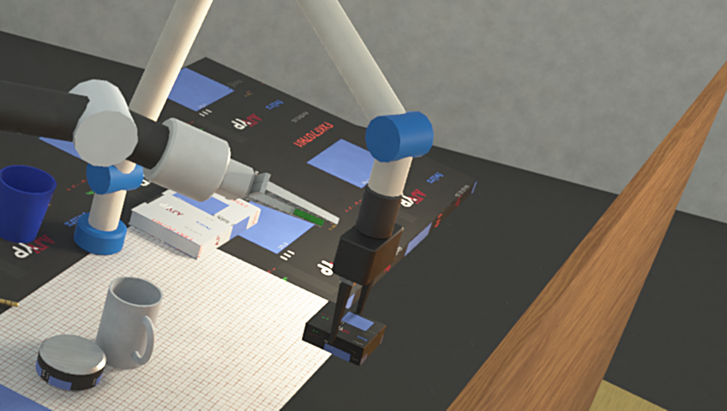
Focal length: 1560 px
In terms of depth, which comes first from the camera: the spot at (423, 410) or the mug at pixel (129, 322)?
Depth-wise, of the spot at (423, 410) and the mug at pixel (129, 322), the nearer is the mug at pixel (129, 322).
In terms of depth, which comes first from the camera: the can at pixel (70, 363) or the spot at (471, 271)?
Depth-wise, of the can at pixel (70, 363) and the spot at (471, 271), the nearer is the can at pixel (70, 363).
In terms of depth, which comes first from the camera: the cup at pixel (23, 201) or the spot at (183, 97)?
Depth-wise, of the cup at pixel (23, 201) and the spot at (183, 97), the nearer is the cup at pixel (23, 201).
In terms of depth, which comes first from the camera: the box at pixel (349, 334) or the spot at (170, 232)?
Depth-wise, of the box at pixel (349, 334) and the spot at (170, 232), the nearer is the box at pixel (349, 334).
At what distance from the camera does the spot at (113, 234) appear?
From the lens, the spot at (113, 234) is about 227 cm away.
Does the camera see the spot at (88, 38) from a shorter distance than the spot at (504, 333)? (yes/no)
No
